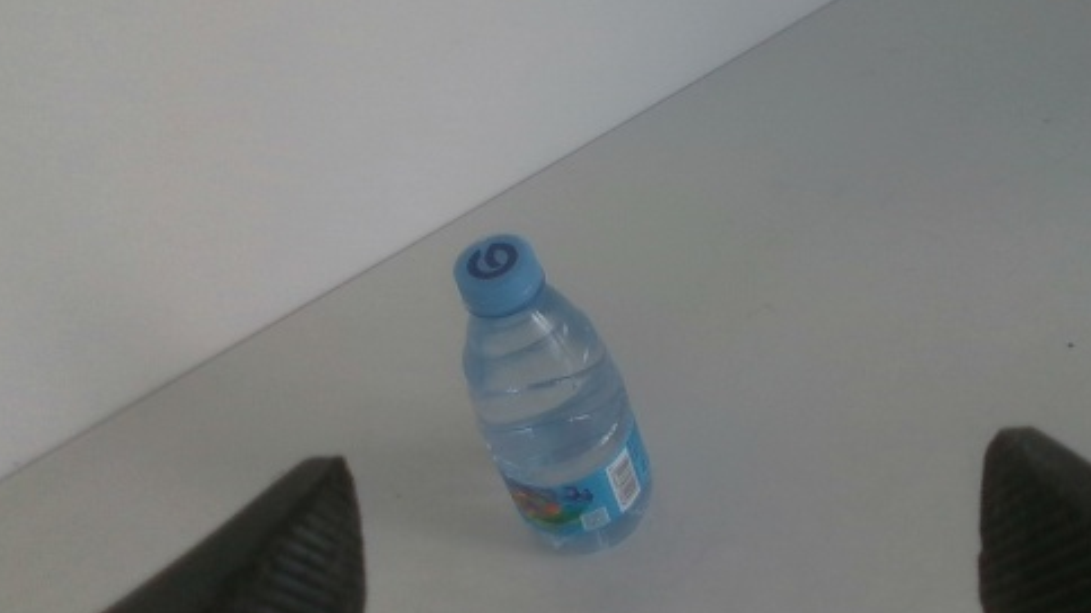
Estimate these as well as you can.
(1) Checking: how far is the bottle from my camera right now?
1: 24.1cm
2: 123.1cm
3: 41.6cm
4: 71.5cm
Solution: 3
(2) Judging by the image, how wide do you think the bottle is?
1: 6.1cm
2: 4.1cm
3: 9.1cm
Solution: 1
